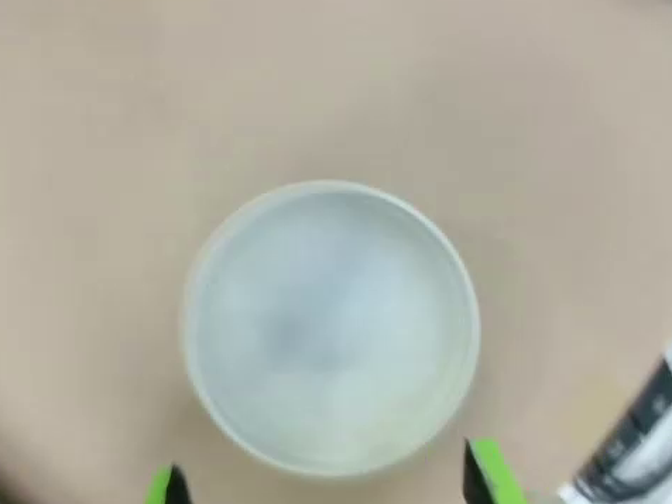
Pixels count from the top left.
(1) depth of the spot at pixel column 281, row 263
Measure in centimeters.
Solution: 21.8 centimetres
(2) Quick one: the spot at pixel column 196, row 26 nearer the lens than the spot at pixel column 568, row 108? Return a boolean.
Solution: true
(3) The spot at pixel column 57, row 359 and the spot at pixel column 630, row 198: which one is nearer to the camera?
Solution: the spot at pixel column 57, row 359
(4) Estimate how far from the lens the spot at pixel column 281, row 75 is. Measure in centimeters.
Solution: 23.1 centimetres
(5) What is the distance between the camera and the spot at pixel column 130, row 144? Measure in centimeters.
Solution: 21.2 centimetres
